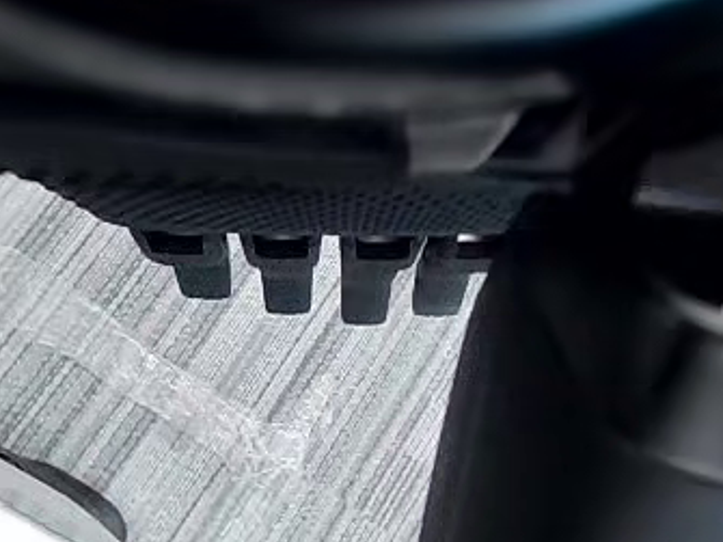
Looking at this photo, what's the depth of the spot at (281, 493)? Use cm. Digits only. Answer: 58.0
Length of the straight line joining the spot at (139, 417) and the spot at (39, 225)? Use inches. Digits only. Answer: 7.3
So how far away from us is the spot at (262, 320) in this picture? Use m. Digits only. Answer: 0.611
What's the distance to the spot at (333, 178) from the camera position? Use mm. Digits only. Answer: 51
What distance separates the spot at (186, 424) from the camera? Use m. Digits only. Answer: 0.565
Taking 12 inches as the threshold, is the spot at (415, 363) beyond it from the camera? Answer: Yes
